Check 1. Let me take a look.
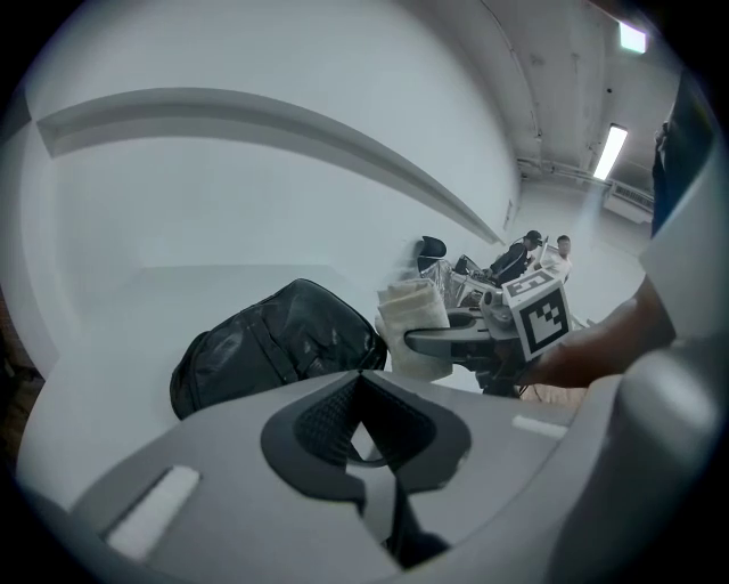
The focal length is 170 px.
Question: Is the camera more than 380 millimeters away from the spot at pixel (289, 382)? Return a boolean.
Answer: False

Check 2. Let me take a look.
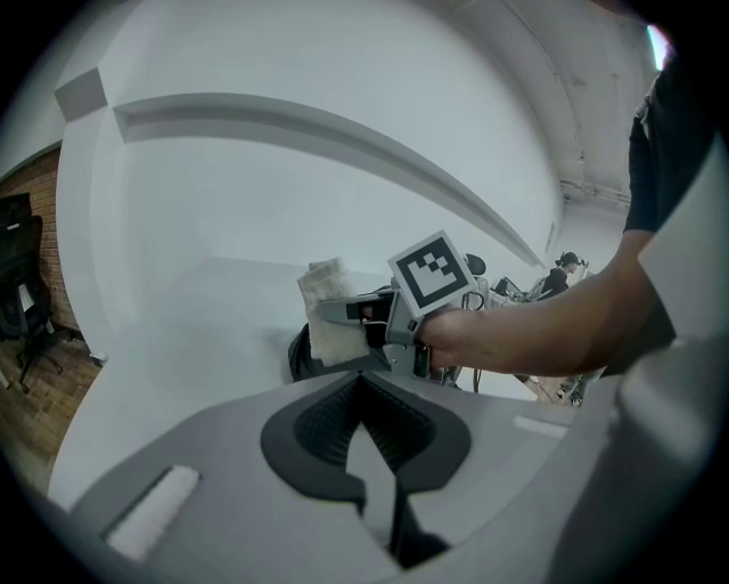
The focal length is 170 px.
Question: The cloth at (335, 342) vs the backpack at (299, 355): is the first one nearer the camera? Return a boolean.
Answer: True

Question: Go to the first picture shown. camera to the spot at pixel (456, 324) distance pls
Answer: It's about 230 millimeters away.

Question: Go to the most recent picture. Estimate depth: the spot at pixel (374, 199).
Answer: Somewhere near 901 millimeters.

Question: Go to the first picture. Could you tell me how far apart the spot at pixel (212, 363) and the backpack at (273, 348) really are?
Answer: Approximately 109 millimeters.

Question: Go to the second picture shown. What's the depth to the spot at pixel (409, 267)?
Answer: Somewhere near 160 millimeters.

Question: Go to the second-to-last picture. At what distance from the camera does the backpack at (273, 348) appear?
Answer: About 255 millimeters from the camera.

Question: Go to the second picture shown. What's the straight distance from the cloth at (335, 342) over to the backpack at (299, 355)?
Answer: approx 105 millimeters

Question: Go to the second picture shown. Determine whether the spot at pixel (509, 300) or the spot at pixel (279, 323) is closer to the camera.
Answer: The spot at pixel (279, 323) is nearer.

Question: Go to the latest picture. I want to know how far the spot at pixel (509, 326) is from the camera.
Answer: About 141 millimeters.

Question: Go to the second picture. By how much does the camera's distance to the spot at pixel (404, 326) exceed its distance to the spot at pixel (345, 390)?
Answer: 73 millimeters more distance.

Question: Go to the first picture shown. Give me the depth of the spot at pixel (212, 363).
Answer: About 212 millimeters from the camera.

